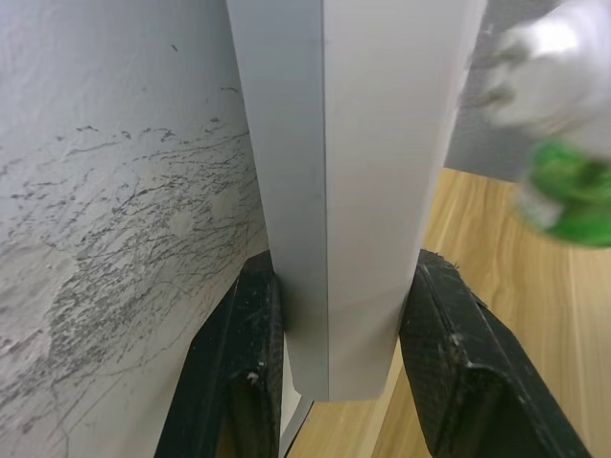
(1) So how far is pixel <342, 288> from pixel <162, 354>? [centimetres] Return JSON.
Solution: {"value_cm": 5.5}
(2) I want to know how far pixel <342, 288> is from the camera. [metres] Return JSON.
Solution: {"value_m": 0.075}
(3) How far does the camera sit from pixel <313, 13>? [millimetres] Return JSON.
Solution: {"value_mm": 49}
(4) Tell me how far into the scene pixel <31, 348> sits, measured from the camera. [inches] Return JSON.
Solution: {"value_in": 2.6}
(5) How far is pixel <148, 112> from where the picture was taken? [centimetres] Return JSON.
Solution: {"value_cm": 7.2}
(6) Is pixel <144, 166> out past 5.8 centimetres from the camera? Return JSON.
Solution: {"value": true}
